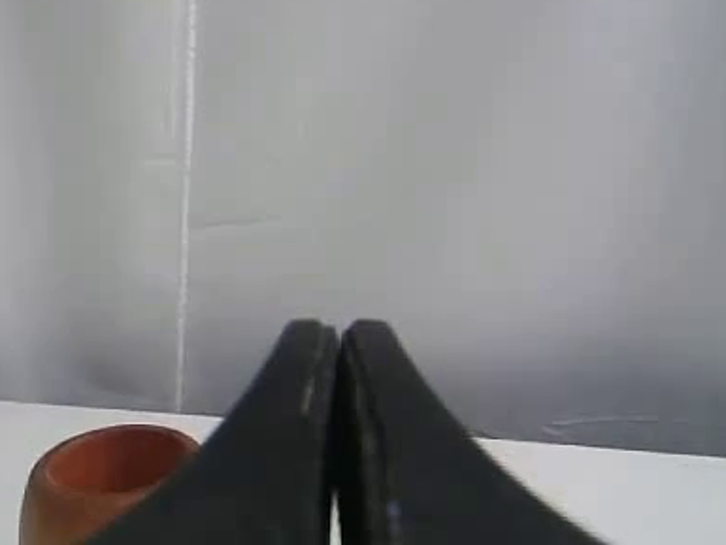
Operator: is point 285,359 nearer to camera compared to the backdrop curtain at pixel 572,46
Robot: yep
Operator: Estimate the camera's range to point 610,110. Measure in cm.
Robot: 78.0 cm
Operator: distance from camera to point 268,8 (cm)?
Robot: 80.1 cm
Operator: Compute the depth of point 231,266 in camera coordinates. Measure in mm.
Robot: 875 mm
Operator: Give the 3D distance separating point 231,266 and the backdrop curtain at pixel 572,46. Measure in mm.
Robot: 367 mm
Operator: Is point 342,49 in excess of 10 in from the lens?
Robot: yep
